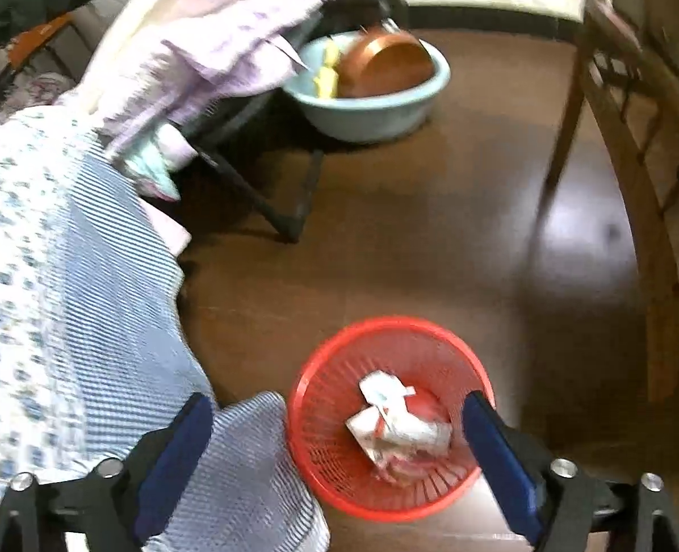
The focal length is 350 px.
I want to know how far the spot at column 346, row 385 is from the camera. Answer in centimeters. Looks like 42.1 cm.
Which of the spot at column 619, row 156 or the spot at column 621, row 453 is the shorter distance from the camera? The spot at column 619, row 156, by the look of it.
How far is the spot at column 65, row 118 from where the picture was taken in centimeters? I'd estimate 36.0 cm.
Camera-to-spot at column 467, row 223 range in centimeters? 61.7 cm from the camera.
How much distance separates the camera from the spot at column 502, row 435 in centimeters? Around 7.7 cm.
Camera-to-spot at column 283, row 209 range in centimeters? Estimated at 73.1 cm.
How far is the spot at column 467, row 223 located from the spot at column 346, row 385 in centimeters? 38.3 cm or so.
